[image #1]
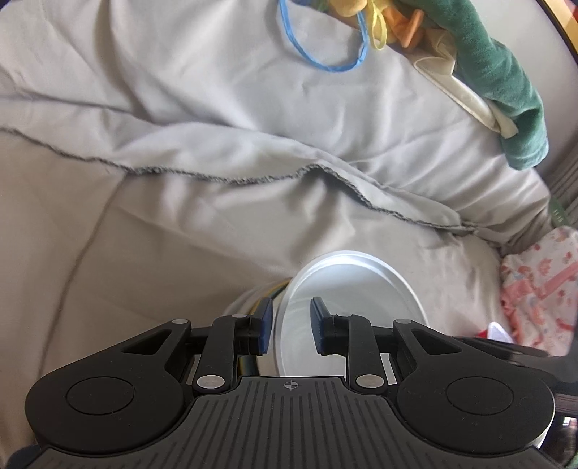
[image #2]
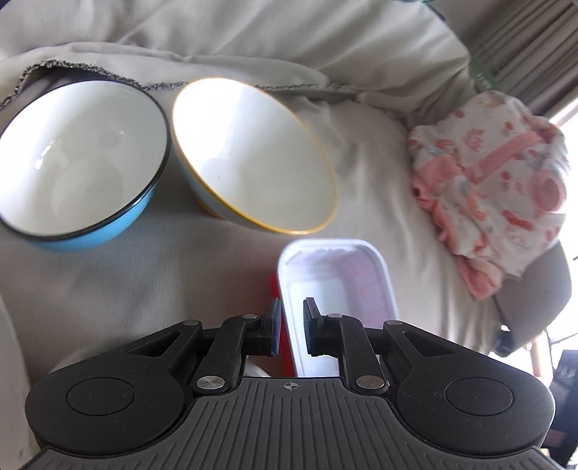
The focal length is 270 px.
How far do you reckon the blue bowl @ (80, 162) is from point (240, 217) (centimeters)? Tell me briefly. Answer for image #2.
My estimate is 17.2 centimeters.
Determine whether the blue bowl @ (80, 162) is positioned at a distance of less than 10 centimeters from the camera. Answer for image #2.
No
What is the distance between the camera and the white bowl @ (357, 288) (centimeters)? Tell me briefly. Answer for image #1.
Somewhere near 19.1 centimeters.
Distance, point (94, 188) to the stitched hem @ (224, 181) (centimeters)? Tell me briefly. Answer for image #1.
Looks like 19.4 centimeters.
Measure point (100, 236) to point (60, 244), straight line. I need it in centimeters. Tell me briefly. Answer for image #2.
approx 2.8 centimeters
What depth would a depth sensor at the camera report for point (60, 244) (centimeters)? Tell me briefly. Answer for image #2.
About 10.9 centimeters from the camera.
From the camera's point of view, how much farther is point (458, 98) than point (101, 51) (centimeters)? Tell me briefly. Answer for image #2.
26.5 centimeters, approximately.
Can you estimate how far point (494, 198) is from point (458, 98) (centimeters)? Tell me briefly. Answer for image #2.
Straight line: 25.7 centimeters.
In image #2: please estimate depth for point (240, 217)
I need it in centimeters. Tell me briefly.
Somewhere near 16.0 centimeters.
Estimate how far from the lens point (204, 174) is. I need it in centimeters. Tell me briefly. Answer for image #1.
That's 37.6 centimeters.
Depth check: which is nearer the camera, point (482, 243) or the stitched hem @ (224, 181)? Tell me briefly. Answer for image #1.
Should be the stitched hem @ (224, 181).
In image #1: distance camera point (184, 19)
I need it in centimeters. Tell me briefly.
Roughly 29.1 centimeters.
